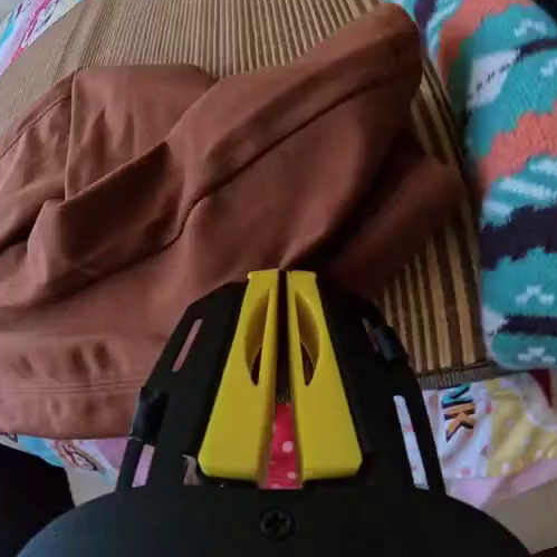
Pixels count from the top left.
Depth of point 453,348 minus depth of point 339,526? Use a full sentence. The depth of point 453,348 minus the depth of point 339,526 comes out to 17.5 cm.
